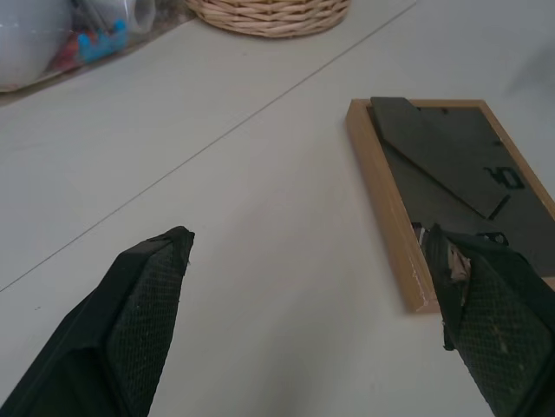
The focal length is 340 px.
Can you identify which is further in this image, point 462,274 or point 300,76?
point 300,76

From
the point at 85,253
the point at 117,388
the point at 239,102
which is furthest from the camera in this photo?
the point at 239,102

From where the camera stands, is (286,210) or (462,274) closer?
(462,274)

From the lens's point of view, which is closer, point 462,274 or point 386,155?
point 462,274

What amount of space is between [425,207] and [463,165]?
0.05m

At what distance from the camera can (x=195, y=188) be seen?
24.0 centimetres

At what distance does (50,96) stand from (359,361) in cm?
31.4

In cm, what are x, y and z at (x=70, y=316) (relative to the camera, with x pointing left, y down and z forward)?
(3.8, 2.0, 6.2)

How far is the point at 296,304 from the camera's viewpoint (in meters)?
0.19

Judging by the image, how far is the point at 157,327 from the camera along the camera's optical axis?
0.08 m

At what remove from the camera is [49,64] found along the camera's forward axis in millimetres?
283

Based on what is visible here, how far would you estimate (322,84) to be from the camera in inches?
12.33

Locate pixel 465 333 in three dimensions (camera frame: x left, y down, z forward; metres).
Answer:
(-0.044, 0.029, 0.079)

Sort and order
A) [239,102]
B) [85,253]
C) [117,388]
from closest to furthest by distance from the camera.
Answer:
1. [117,388]
2. [85,253]
3. [239,102]

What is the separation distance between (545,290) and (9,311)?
23.9 cm

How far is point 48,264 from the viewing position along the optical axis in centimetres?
20.3

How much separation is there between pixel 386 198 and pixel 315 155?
2.78 inches

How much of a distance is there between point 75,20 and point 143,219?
201mm

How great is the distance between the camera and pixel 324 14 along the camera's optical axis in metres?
0.36

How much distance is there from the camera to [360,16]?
15.03 inches

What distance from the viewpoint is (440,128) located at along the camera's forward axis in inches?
9.93

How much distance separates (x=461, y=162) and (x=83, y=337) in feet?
0.79

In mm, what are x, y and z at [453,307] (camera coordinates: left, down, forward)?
(-43, 24, 83)
